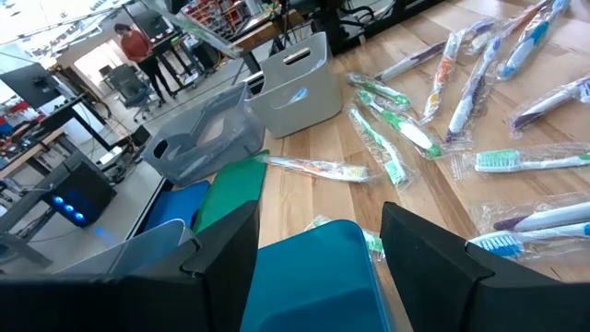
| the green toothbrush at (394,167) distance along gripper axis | 20 centimetres |
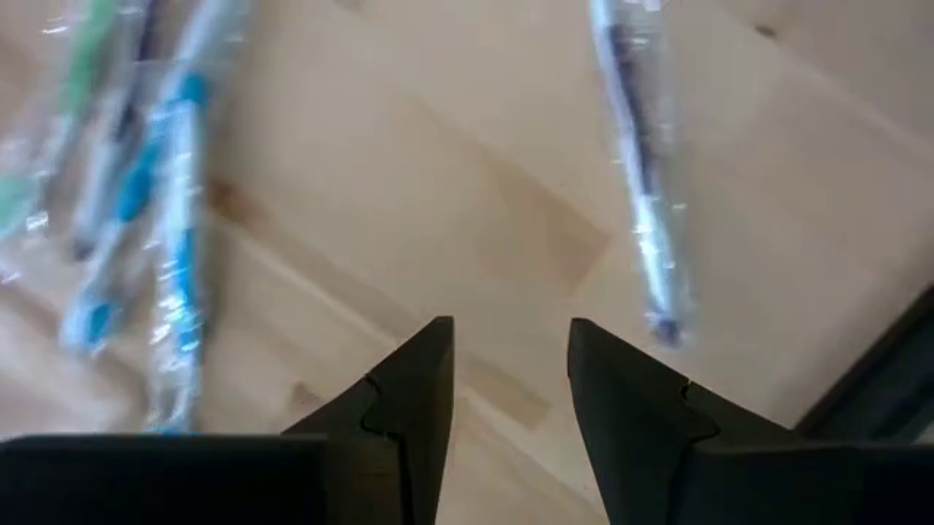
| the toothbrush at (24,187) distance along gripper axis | 12 centimetres |
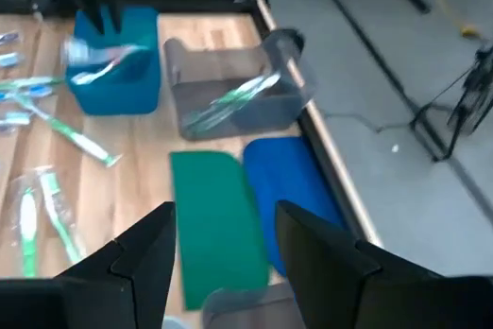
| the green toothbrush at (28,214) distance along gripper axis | 21 centimetres |
